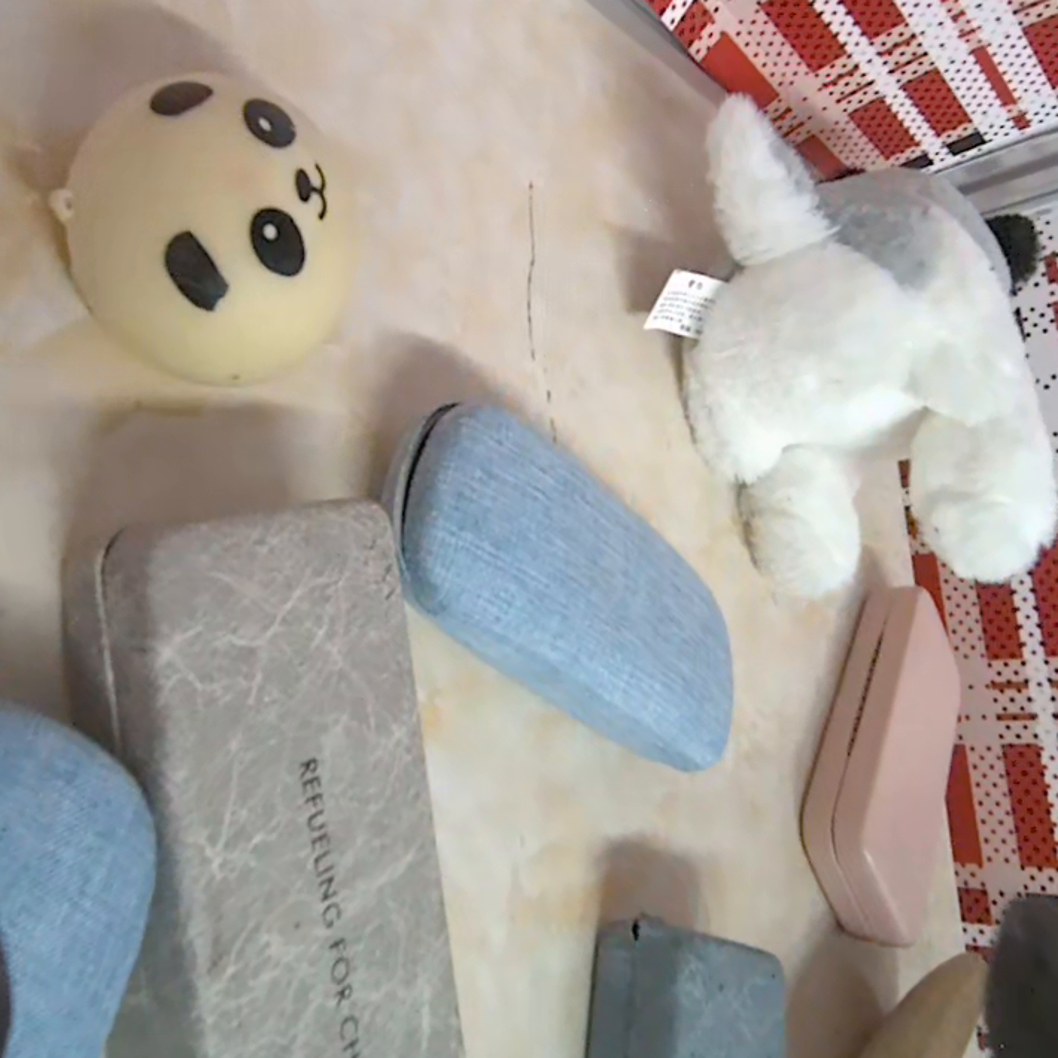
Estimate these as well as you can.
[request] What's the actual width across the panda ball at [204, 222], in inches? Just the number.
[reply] 2.6
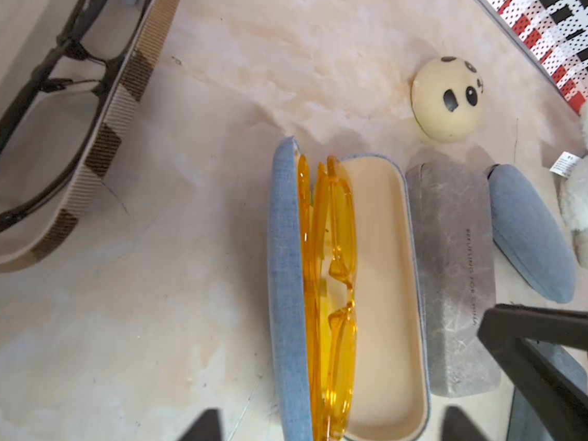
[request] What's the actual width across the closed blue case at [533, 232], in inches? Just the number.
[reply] 2.3
